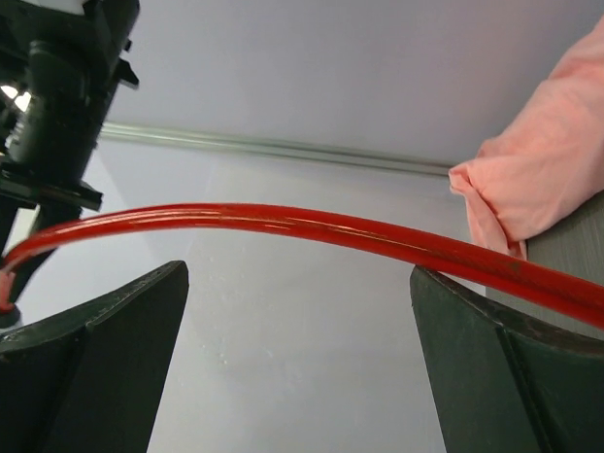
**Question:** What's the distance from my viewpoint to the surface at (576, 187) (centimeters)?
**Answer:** 42

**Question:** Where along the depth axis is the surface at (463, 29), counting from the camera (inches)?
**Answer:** 21

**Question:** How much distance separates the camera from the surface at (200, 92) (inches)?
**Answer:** 29

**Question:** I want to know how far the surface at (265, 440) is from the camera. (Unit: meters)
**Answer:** 0.63

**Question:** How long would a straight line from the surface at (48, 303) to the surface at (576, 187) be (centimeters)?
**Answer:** 88

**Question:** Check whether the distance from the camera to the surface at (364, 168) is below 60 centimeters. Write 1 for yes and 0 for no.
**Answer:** 0

